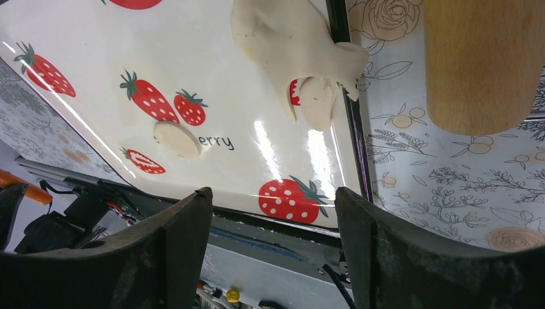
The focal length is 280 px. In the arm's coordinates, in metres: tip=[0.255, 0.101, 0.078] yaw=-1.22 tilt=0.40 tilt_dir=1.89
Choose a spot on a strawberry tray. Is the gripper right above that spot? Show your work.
Strawberry tray: at (135, 64)
Spot straight below the gripper: (311, 116)
Error right in the image ≈ -0.157 m
Error up in the image ≈ 0.002 m
Image right, in the arm's axes = (cos(yaw), sin(yaw)) = (cos(-1.22), sin(-1.22)) = (0.344, -0.939)
Image up, in the arm's axes = (-sin(yaw), cos(yaw)) = (0.939, 0.344)
Move = error right × image right + error up × image up = -0.157 × (0.344, -0.939) + 0.002 × (0.939, 0.344) = (-0.052, 0.148) m
Goal = tip + move = (0.255, 0.101) + (-0.052, 0.148) = (0.203, 0.249) m
Length of the move = √((-0.052)² + 0.148²) = 0.157 m
Lined up (within 0.02 m)? 0.157 ≥ 0.02, so no
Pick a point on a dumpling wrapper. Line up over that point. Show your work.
Dumpling wrapper: at (279, 27)
Spot straight below the gripper: (311, 116)
Error right in the image ≈ -0.024 m
Error up in the image ≈ 0.056 m
Image right, in the arm's axes = (cos(yaw), sin(yaw)) = (cos(-1.22), sin(-1.22)) = (0.344, -0.939)
Image up, in the arm's axes = (-sin(yaw), cos(yaw)) = (0.939, 0.344)
Move = error right × image right + error up × image up = -0.024 × (0.344, -0.939) + 0.056 × (0.939, 0.344) = (0.044, 0.042) m
Goal = tip + move = (0.255, 0.101) + (0.044, 0.042) = (0.299, 0.143) m
Length of the move = √(0.044² + 0.042²) = 0.061 m
Already lined up (within 0.02 m)? 0.061 ≥ 0.02, so no
